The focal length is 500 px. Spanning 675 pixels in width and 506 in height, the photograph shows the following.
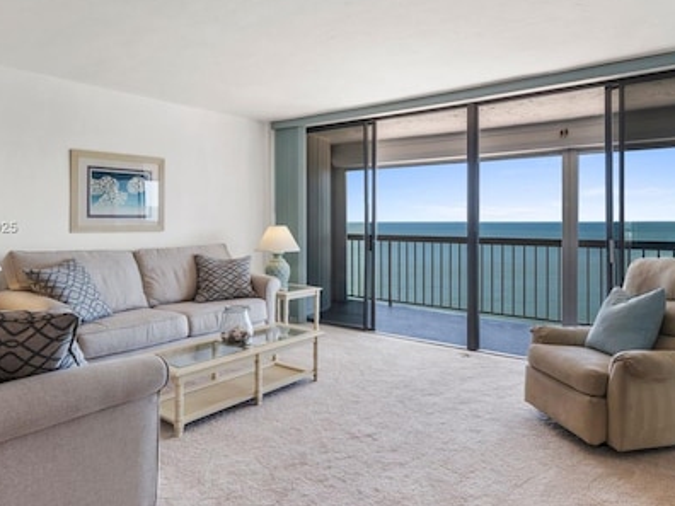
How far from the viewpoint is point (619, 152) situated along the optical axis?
3608 millimetres

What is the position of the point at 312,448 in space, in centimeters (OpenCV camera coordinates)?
(-12, 98, 258)

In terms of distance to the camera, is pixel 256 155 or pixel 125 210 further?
pixel 256 155

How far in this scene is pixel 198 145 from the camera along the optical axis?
512 centimetres

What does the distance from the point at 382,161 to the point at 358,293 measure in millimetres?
1779

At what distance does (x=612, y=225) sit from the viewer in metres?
3.67

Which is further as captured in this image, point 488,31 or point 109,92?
point 109,92

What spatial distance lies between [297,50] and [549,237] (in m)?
3.60

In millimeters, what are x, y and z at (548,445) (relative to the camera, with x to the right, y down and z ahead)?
(1068, 969, 2591)

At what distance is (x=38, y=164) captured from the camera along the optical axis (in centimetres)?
398

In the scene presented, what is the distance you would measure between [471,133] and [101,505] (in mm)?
3787

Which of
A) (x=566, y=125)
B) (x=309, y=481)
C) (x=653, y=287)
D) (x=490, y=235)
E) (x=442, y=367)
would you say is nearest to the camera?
(x=309, y=481)

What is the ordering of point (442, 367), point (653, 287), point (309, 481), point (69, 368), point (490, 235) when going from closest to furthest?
point (69, 368) < point (309, 481) < point (653, 287) < point (442, 367) < point (490, 235)

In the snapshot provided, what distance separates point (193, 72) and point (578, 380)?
334 centimetres

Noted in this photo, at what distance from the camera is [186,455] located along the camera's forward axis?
2.52 m

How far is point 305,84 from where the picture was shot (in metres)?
4.14

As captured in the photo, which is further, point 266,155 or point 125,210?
point 266,155

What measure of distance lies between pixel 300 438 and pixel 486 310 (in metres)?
3.92

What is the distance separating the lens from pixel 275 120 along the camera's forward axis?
223 inches

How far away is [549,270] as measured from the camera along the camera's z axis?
217 inches

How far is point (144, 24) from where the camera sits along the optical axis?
288 cm

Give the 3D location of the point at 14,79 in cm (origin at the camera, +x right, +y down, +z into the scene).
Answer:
(-245, -133, 379)

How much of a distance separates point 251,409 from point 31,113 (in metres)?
2.88
